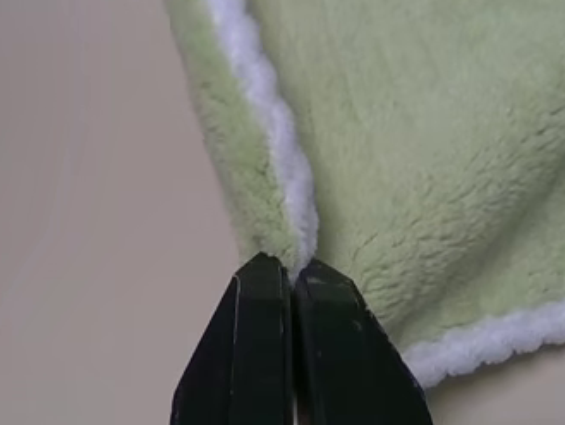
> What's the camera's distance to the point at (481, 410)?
17.0 centimeters
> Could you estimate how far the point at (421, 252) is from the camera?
15.6 centimeters
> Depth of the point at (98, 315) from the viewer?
17.7 centimeters
